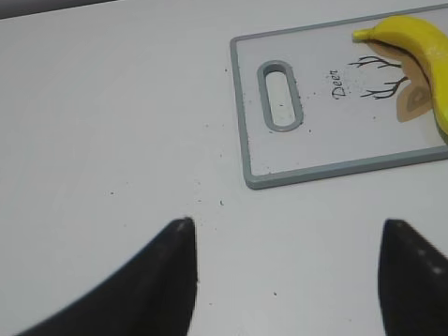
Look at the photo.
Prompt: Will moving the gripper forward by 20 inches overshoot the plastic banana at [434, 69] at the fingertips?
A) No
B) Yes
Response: B) Yes

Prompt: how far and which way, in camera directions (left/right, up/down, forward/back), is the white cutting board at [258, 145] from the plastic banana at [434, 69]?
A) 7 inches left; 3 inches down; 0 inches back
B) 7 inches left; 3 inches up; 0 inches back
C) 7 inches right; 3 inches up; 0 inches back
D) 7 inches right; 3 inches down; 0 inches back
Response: A) 7 inches left; 3 inches down; 0 inches back

